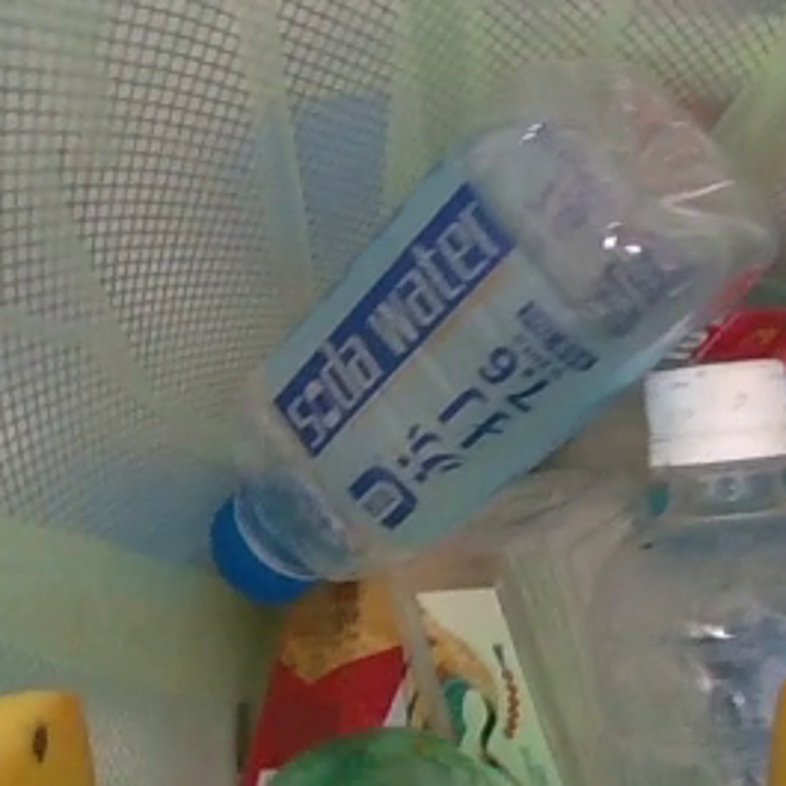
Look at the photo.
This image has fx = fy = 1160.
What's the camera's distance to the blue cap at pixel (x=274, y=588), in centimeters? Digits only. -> 29.2
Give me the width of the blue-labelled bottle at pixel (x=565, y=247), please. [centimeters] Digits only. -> 5.7
